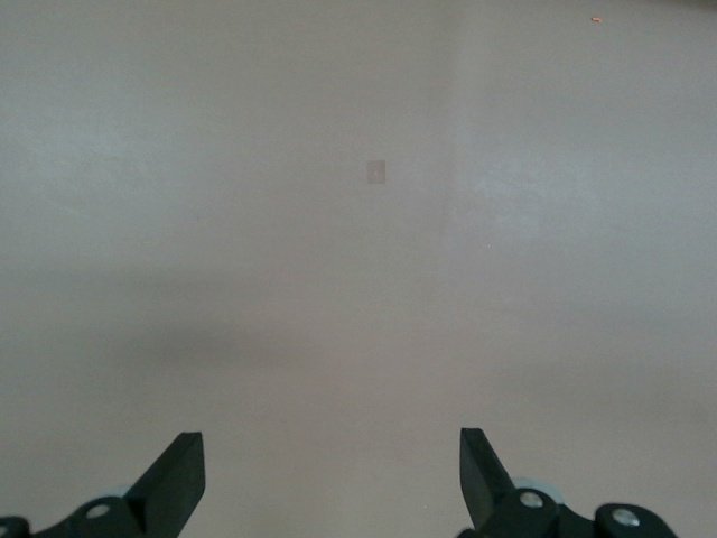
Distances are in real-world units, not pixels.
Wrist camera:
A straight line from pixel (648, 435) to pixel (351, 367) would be 440 mm long.
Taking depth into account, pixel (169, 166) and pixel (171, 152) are 17 mm apart.
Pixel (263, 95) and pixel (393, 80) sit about 164 mm from each other.
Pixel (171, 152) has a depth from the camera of 543 mm.
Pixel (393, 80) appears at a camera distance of 543 mm.
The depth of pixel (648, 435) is 618 mm.
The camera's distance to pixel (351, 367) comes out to 589 mm.
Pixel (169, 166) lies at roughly 545 mm from the camera.
